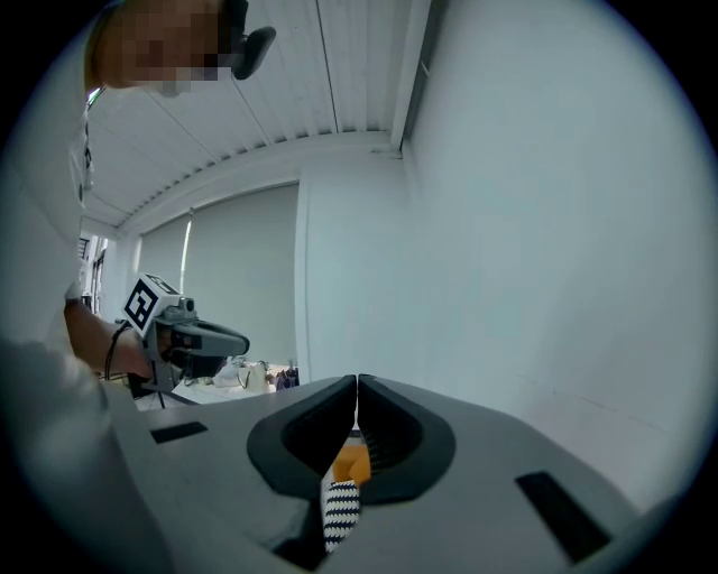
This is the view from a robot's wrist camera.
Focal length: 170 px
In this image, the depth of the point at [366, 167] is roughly 151 cm.
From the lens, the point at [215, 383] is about 126 cm away.
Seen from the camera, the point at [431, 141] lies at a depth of 98 cm.
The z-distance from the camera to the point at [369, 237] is 141 cm.
